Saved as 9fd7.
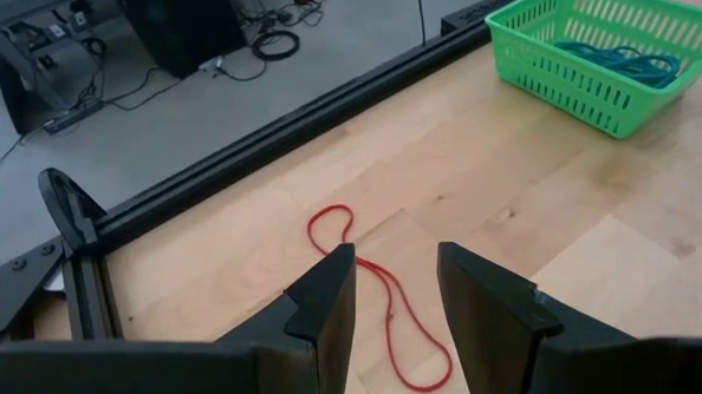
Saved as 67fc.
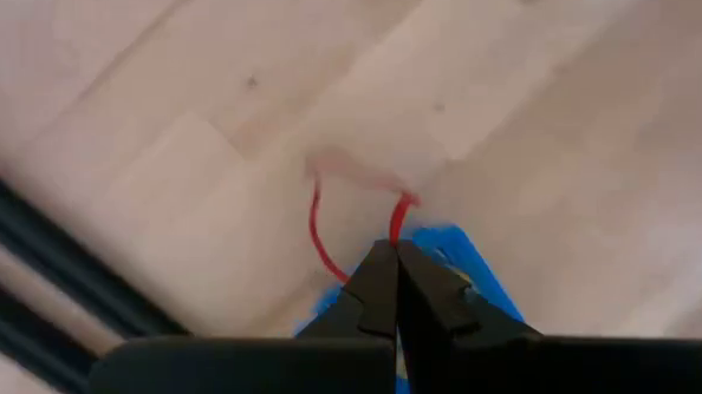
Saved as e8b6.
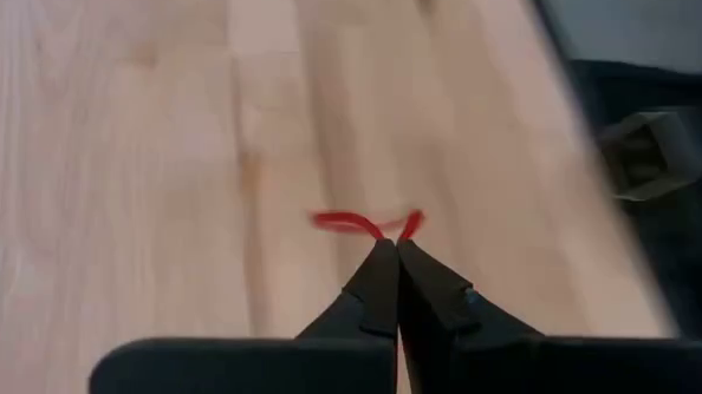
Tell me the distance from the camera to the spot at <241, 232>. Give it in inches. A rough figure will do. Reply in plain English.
It's about 8 inches away.
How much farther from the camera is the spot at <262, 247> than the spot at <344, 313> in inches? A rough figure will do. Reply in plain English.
5 inches, approximately.
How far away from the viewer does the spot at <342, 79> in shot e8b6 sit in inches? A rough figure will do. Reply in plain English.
It's roughly 10 inches from the lens.
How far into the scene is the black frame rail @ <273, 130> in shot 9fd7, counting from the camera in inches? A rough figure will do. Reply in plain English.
13 inches, roughly.
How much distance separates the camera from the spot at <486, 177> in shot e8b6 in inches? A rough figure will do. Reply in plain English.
Looks like 9 inches.
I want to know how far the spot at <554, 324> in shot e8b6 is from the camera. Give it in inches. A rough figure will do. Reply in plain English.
The spot at <554, 324> in shot e8b6 sits about 8 inches away.
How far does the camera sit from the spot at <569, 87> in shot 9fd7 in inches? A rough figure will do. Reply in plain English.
I'd say 12 inches.
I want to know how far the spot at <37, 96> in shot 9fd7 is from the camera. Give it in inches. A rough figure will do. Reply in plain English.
It's 87 inches away.
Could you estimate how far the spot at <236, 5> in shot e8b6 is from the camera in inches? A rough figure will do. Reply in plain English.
10 inches from the camera.
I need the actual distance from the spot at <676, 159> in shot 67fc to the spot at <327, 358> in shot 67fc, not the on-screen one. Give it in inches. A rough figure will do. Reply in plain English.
About 13 inches apart.
